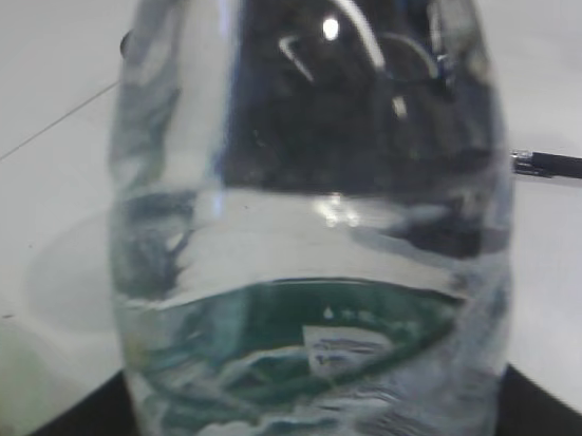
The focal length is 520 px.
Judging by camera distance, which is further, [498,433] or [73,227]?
[73,227]

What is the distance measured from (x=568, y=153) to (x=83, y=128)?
31.1cm

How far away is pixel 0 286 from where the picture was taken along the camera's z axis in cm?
24.6

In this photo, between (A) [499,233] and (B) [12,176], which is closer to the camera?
(A) [499,233]

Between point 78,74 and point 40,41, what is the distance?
0.331ft

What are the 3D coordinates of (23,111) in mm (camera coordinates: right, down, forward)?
(-194, -78, 385)

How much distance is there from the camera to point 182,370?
3.56 inches

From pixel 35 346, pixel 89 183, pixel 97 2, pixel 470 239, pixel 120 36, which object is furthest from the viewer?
pixel 97 2

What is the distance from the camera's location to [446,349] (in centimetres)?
9.5

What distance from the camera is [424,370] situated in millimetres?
106

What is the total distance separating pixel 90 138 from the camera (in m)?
0.348

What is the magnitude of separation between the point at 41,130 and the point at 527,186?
12.28 inches

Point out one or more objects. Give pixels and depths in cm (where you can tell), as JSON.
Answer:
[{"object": "bottle", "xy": [312, 224]}, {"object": "pen", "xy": [581, 166], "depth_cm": 27.6}]

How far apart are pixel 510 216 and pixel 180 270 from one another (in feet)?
0.546

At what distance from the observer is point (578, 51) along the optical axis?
416 millimetres

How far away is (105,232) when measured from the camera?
27.2cm

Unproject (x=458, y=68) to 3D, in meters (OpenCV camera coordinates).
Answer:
(0.131, -0.117, 0.401)

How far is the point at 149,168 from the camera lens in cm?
31.6
